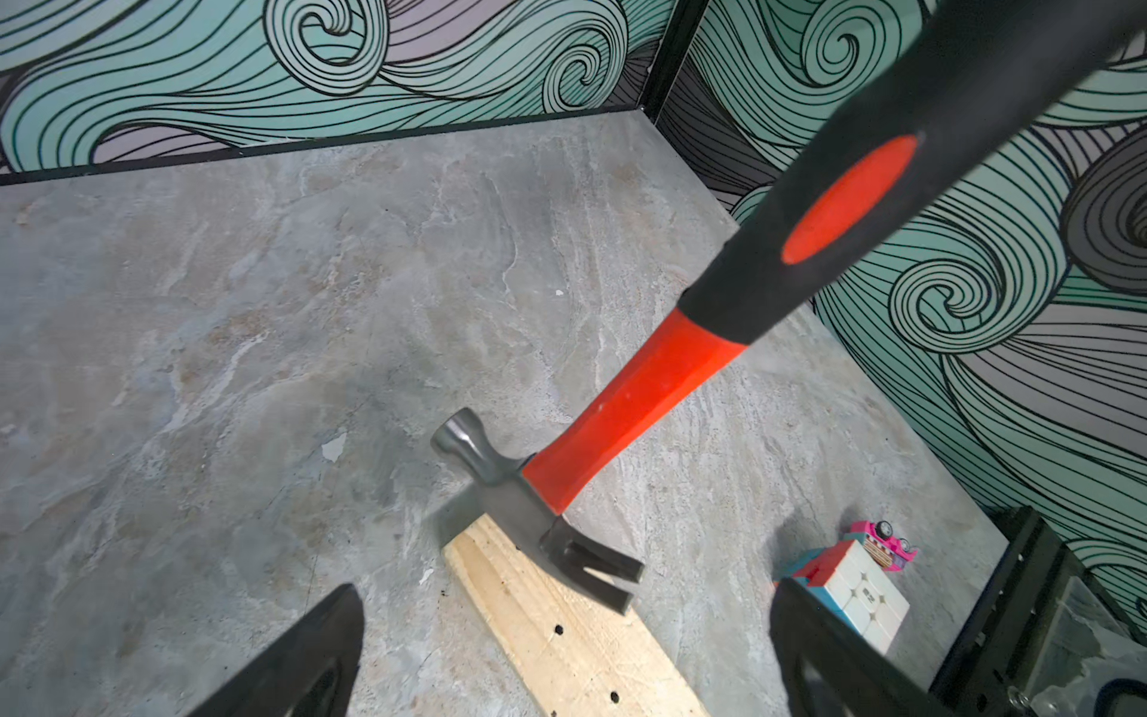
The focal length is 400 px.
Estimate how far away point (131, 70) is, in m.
0.343
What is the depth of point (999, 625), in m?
0.383
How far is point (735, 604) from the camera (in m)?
0.331
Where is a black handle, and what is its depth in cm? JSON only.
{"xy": [997, 55], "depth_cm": 7.1}
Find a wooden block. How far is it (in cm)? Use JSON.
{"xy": [587, 665], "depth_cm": 25.0}
